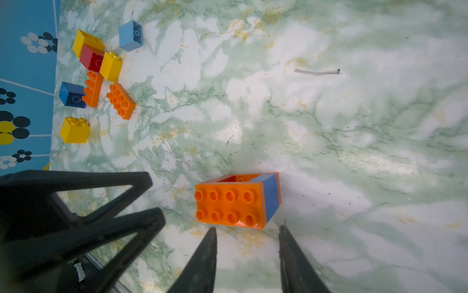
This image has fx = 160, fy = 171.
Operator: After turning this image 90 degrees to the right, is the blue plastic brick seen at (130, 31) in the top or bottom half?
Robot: Top
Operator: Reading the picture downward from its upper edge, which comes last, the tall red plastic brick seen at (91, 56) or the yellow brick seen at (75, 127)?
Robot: The yellow brick
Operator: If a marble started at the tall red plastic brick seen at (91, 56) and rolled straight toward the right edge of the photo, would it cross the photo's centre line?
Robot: Yes
